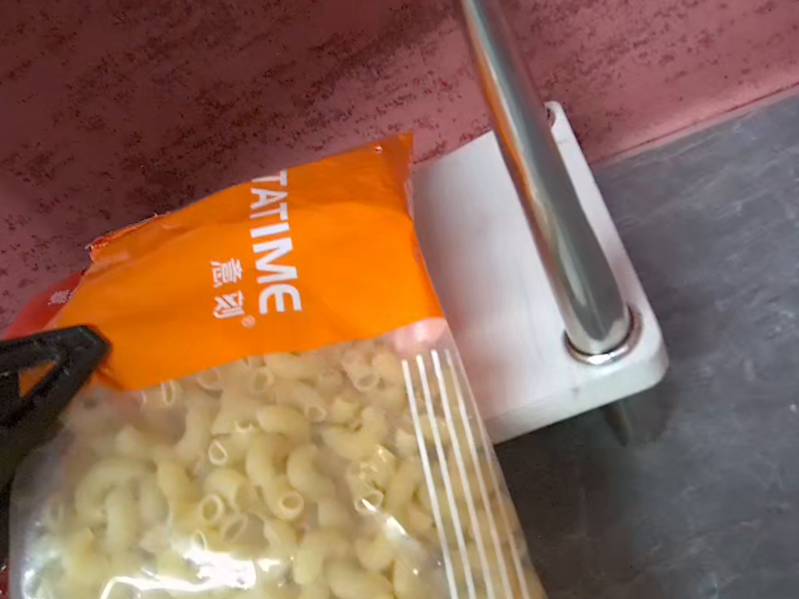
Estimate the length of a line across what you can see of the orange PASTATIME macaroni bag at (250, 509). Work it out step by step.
Real size: about 15.3 cm
Edges: (11, 582), (486, 438)
Apparent size = sqrt((486 - 11)^2 + (582 - 438)^2) = 496 px
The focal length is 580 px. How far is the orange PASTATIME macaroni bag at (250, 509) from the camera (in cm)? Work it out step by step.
Depth = focal length * real size / apparent size = 580 * 15.3 / 496 = 17.9 cm
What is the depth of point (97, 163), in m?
0.465
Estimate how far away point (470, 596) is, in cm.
15.8
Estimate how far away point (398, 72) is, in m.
0.389
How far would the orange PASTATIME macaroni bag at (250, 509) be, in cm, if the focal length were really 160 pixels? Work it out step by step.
Depth = focal length * real size / apparent size = 160 * 15.3 / 496 = 4.9 cm
